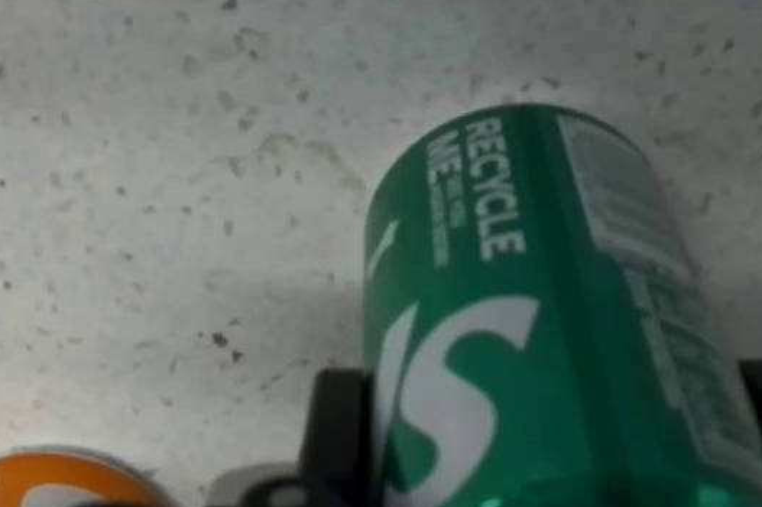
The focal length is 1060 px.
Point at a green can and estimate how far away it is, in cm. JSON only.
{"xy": [568, 451], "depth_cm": 12.0}
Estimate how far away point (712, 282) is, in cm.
20.8
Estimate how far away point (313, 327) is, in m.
0.219
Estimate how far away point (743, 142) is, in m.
0.189
